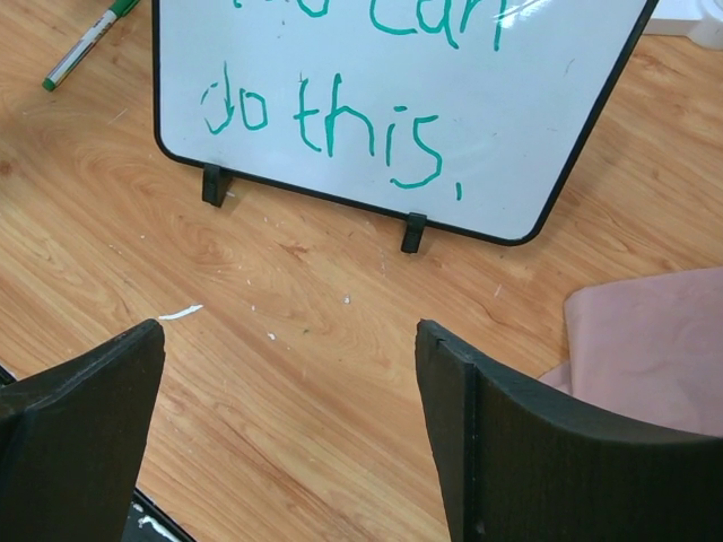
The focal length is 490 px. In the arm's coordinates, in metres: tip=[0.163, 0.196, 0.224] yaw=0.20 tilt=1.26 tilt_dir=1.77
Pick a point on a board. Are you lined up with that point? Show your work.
Board: at (401, 107)
Going straight down, the gripper lands at: (303, 410)
Gap right in the image ≈ 0.066 m
Gap up in the image ≈ 0.185 m
Image right, in the arm's axes = (cos(yaw), sin(yaw)) = (cos(0.20), sin(0.20)) = (0.980, 0.199)
Image up, in the arm's axes = (-sin(yaw), cos(yaw)) = (-0.199, 0.980)
Move = gap right · image right + gap up · image up = 0.066 · (0.980, 0.199) + 0.185 · (-0.199, 0.980) = (0.028, 0.194) m
New position = tip + move = (0.163, 0.196) + (0.028, 0.194) = (0.191, 0.390) m
Length of the move = √(0.028² + 0.194²) = 0.196 m
Lined up (within 0.02 m)? 0.196 ≥ 0.02, so no
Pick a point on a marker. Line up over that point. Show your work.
Marker: at (51, 79)
Going straight down, the gripper lands at: (303, 410)
Gap right in the image ≈ -0.229 m
Gap up in the image ≈ 0.285 m
Image right, in the arm's axes = (cos(yaw), sin(yaw)) = (cos(0.20), sin(0.20)) = (0.980, 0.199)
Image up, in the arm's axes = (-sin(yaw), cos(yaw)) = (-0.199, 0.980)
Move = gap right · image right + gap up · image up = -0.229 · (0.980, 0.199) + 0.285 · (-0.199, 0.980) = (-0.281, 0.234) m
New position = tip + move = (0.163, 0.196) + (-0.281, 0.234) = (-0.118, 0.430) m
Length of the move = √((-0.281)² + 0.234²) = 0.366 m
Lined up before the move (within 0.02 m)? 0.366 ≥ 0.02, so no
